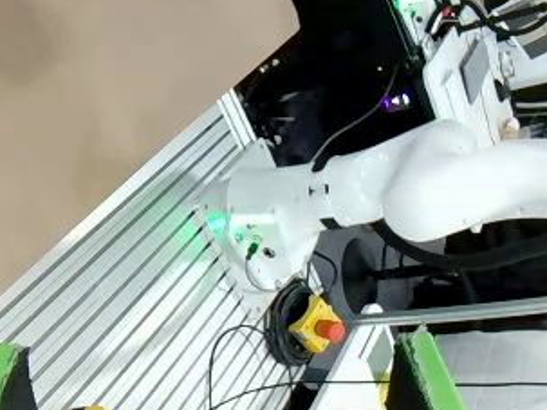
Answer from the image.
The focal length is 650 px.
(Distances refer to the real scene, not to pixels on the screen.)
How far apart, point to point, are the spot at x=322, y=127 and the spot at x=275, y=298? 149.2 centimetres
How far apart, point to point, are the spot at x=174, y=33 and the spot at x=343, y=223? 40.3 centimetres
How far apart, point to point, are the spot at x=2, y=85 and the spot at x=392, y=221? 58.1 centimetres
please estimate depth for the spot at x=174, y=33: 81.4 centimetres
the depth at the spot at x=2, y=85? 58.7 centimetres
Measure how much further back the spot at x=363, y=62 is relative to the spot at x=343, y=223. 117.3 centimetres
